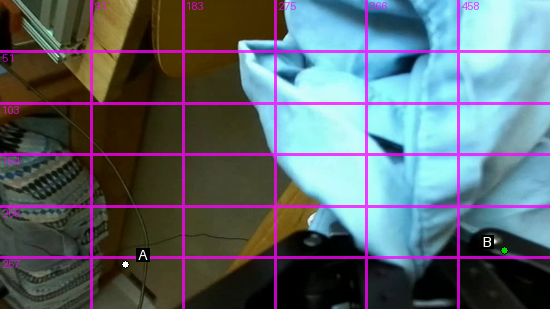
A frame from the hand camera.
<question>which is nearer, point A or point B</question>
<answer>The closer one is point B.</answer>
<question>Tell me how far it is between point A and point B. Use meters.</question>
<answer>Best guess: 2.75 metres.</answer>
